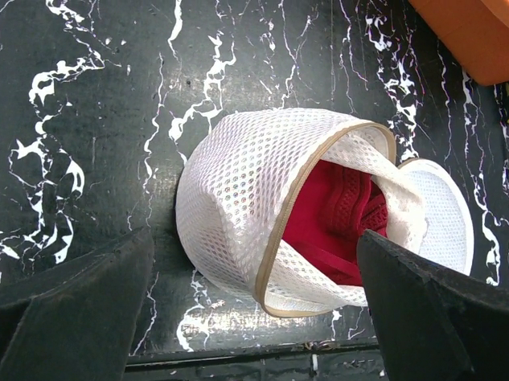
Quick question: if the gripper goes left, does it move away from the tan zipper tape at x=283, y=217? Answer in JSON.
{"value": true}
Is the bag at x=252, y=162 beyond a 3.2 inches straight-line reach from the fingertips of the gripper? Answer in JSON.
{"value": false}
